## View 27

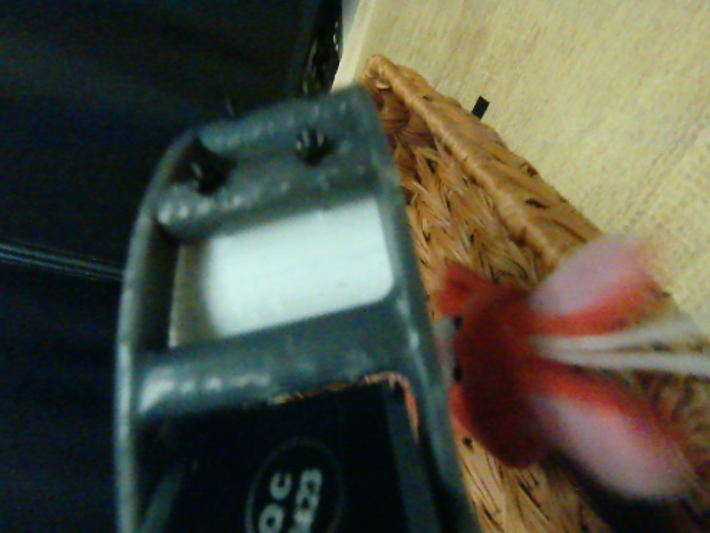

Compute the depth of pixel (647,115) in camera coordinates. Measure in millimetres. 187 millimeters
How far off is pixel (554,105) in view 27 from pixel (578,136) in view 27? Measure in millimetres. 28 millimeters
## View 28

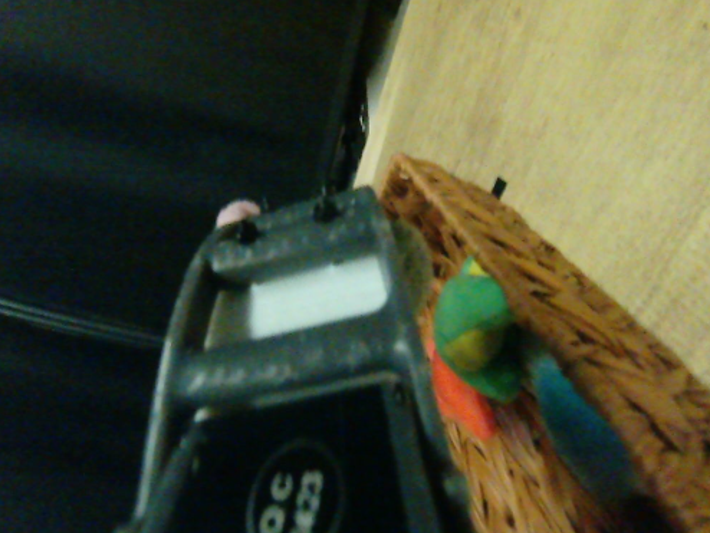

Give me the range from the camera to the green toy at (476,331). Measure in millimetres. 202 millimeters
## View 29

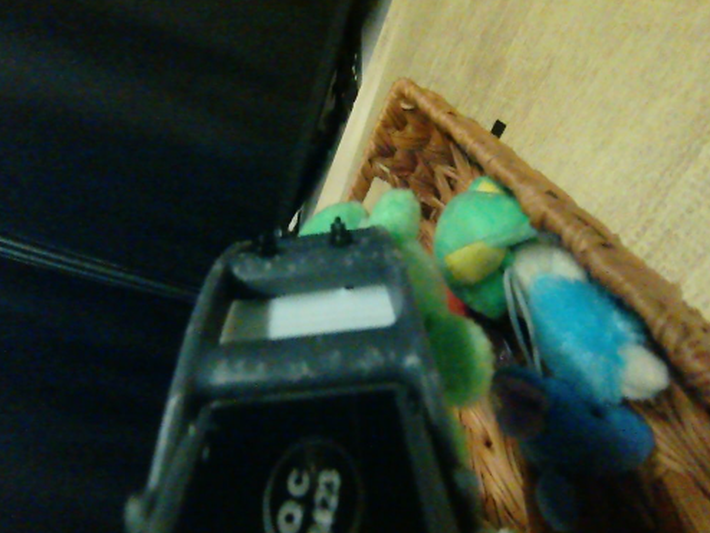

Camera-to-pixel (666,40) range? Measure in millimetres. 206 millimeters
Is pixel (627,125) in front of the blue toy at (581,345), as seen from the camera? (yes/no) no
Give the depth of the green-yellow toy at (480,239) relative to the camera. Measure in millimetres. 199 millimeters
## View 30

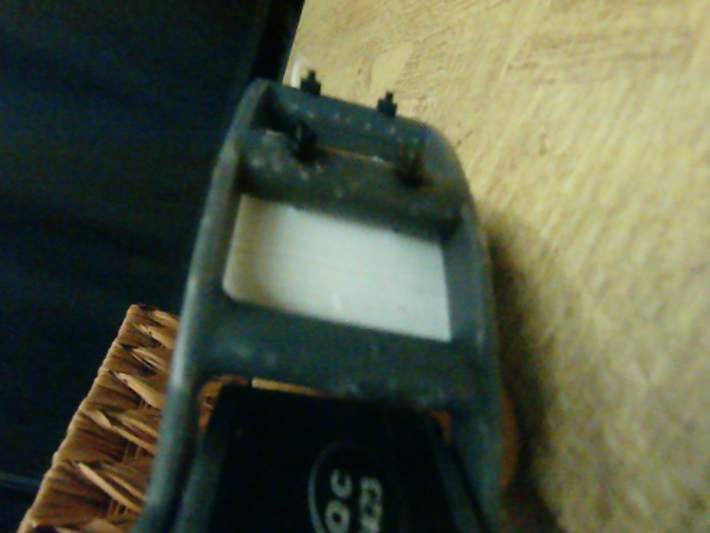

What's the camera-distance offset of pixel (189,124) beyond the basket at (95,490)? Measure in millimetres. 520 millimeters
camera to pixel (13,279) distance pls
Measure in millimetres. 602 millimeters
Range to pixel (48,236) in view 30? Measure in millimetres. 613 millimeters
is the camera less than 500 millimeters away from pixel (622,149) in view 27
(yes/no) yes
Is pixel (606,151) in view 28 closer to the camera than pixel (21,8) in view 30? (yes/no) yes
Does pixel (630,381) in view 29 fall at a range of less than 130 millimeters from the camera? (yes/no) no
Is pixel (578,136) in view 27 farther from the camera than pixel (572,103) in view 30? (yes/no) yes
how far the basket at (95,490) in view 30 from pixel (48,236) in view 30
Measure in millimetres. 612 millimeters
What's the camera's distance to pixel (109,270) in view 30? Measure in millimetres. 664 millimeters
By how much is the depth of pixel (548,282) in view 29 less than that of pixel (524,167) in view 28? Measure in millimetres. 111 millimeters
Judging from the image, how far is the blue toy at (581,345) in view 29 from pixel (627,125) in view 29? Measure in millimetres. 117 millimeters
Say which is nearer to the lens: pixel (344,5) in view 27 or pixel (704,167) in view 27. pixel (704,167) in view 27
